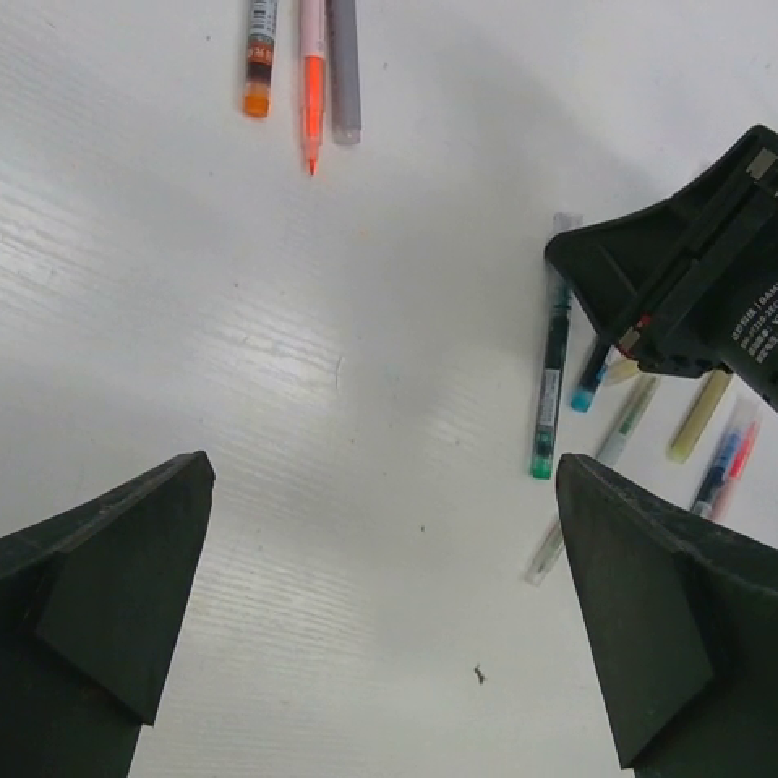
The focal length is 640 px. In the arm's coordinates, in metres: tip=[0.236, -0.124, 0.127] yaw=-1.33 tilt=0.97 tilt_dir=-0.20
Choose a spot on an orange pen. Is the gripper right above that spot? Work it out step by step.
Orange pen: pixel (312, 39)
Going straight down, the gripper lands at: (230, 427)
Error right in the image ≈ 0.032 m
Error up in the image ≈ 0.154 m
Image right, in the arm's axes = (cos(yaw), sin(yaw)) = (cos(-1.33), sin(-1.33)) = (0.238, -0.971)
Image up, in the arm's axes = (-sin(yaw), cos(yaw)) = (0.971, 0.238)
Move = error right × image right + error up × image up = 0.032 × (0.238, -0.971) + 0.154 × (0.971, 0.238) = (0.157, 0.006) m
New position = tip + move = (0.236, -0.124) + (0.157, 0.006) = (0.393, -0.118) m
Distance to move = √(0.157² + 0.006²) = 0.157 m
Lined up (within 0.02 m)? 0.157 ≥ 0.02, so no
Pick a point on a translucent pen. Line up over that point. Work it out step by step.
Translucent pen: pixel (642, 393)
Going straight down, the gripper lands at: (230, 427)
Error right in the image ≈ 0.248 m
Error up in the image ≈ 0.007 m
Image right, in the arm's axes = (cos(yaw), sin(yaw)) = (cos(-1.33), sin(-1.33)) = (0.238, -0.971)
Image up, in the arm's axes = (-sin(yaw), cos(yaw)) = (0.971, 0.238)
Move = error right × image right + error up × image up = 0.248 × (0.238, -0.971) + 0.007 × (0.971, 0.238) = (0.066, -0.239) m
New position = tip + move = (0.236, -0.124) + (0.066, -0.239) = (0.302, -0.363) m
Distance to move = √(0.066² + (-0.239)²) = 0.248 m
Lined up before the move (within 0.02 m)? 0.248 ≥ 0.02, so no
